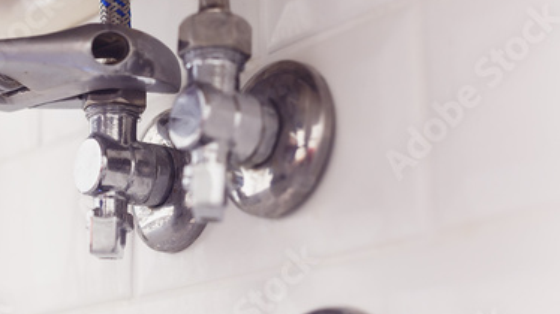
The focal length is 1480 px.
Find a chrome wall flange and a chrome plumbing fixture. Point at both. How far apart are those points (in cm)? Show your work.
Chrome wall flange: pixel (291, 142), depth ≈ 51.8 cm
Chrome plumbing fixture: pixel (119, 169), depth ≈ 52.7 cm
Difference across the image ≈ 6.1 cm
Depth difference = 52.7 - 51.8 = 0.9 cm
Straight-line distance = √(difference across the image² + depth difference²) = √(6.1² + 0.9²) = 6.2 cm
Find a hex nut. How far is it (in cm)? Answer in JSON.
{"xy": [216, 33], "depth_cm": 49.4}
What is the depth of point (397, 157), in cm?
49.9
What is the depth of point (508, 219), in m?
0.463
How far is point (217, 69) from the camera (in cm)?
49.6
